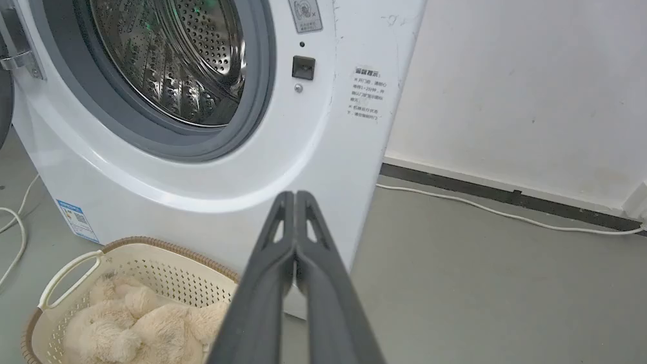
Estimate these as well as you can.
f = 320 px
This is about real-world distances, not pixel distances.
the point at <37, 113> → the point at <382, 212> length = 771 millimetres
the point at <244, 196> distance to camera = 445 millimetres
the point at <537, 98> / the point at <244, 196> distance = 712 millimetres
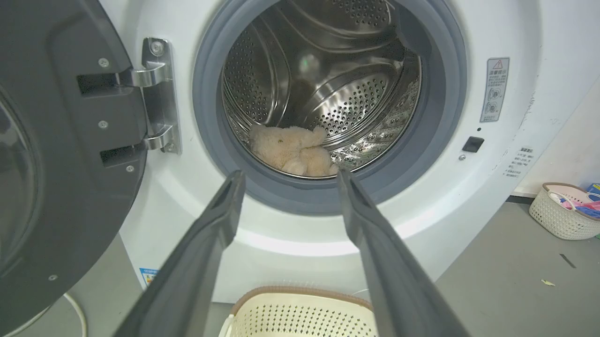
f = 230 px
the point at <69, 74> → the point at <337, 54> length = 550 millimetres
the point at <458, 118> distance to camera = 290 millimetres
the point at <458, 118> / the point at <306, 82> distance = 424 millimetres
